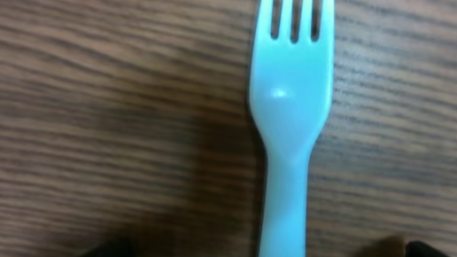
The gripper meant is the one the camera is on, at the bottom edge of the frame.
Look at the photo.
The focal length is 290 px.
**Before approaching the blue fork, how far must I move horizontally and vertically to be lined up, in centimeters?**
Right 0.7 centimetres; up 5.7 centimetres.

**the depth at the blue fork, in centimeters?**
8.6 centimetres.

